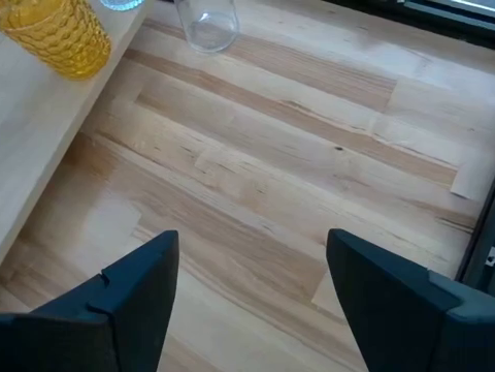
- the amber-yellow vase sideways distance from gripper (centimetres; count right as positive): -14
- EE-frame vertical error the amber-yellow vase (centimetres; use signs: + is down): -8
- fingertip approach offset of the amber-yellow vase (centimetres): 18
